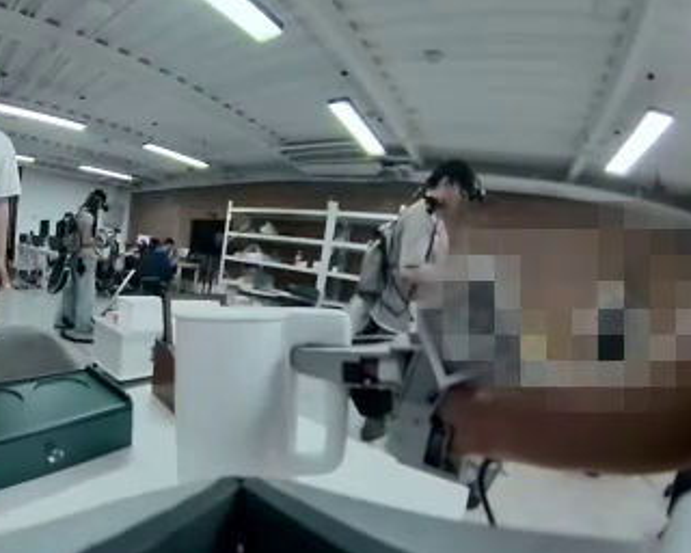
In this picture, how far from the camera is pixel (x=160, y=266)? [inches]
~148.1 inches
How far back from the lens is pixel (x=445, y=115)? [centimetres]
~354.1 centimetres
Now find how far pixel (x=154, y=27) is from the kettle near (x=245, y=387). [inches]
~125.2 inches
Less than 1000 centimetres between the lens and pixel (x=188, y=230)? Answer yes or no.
yes
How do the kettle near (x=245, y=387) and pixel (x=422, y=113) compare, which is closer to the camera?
the kettle near (x=245, y=387)
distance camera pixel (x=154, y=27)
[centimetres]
~209.3 centimetres
